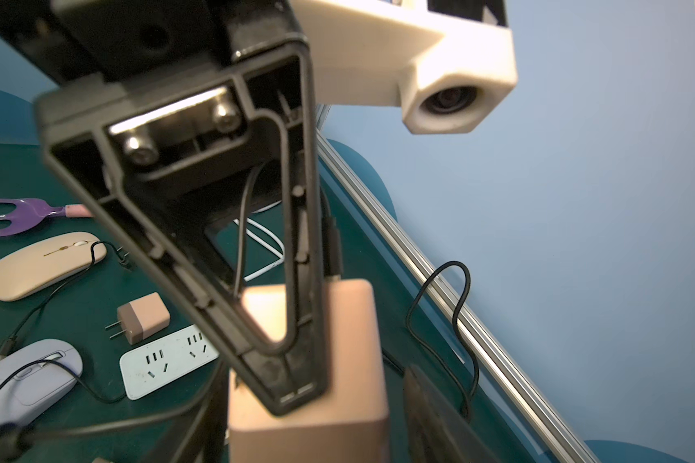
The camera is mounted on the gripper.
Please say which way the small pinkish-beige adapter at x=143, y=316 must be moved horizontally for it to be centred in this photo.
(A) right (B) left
A
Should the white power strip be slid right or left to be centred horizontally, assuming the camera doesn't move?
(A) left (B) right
B
